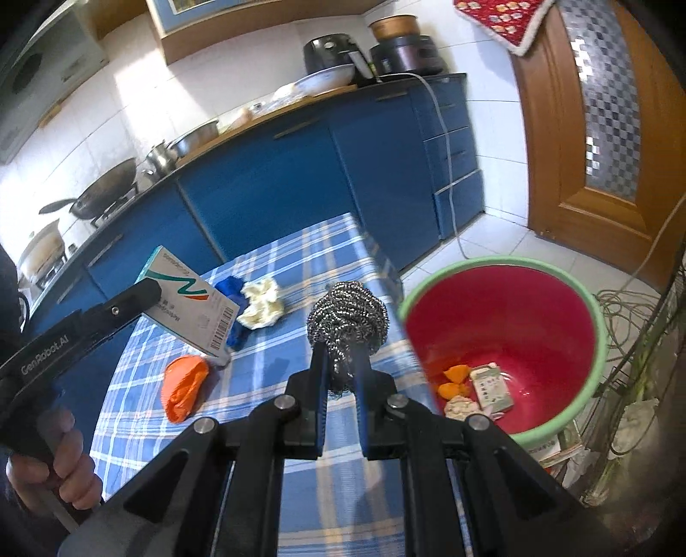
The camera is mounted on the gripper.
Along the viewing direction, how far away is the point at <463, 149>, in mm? 1035 millimeters
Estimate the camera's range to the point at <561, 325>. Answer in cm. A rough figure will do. 26 centimeters
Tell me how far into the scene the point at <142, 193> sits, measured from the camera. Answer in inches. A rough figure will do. 20 inches
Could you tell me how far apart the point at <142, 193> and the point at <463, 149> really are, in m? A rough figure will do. 1.28 meters
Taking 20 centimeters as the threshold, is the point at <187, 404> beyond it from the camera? Yes
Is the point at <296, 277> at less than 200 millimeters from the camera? No
